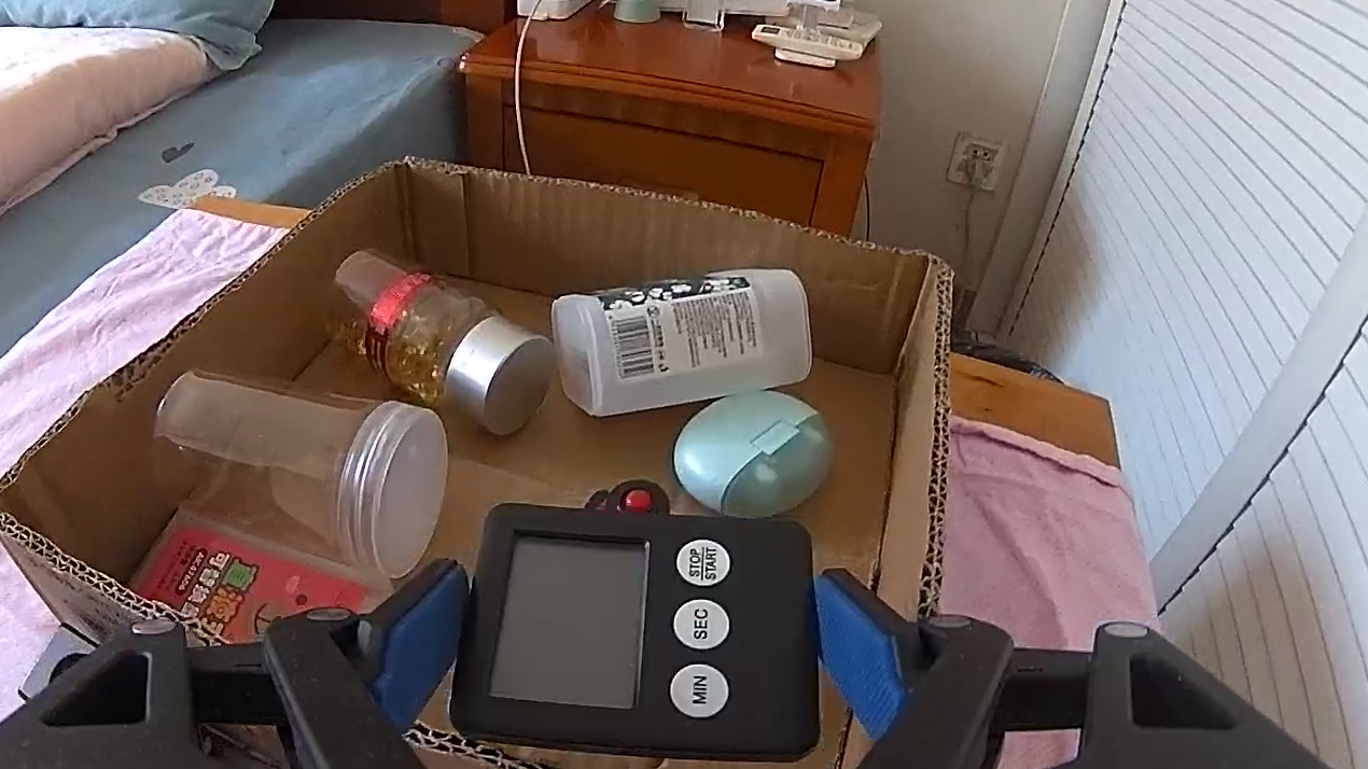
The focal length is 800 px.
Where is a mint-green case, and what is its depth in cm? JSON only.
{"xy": [751, 459], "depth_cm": 26.3}
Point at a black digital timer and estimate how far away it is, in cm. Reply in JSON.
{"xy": [638, 631], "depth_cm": 12.4}
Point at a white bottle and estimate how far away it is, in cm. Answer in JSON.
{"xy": [681, 346], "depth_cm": 27.0}
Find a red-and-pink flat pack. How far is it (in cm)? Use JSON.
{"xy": [250, 588], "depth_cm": 22.4}
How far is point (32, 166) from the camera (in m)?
0.609
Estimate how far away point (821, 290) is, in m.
0.328
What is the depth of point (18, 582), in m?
0.236
